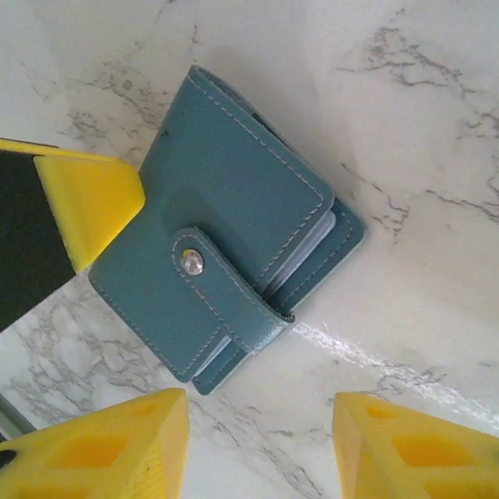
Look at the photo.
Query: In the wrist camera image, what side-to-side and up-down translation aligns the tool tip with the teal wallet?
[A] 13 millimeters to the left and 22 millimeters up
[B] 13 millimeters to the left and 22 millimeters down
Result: A
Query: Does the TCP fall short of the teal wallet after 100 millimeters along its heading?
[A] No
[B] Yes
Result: A
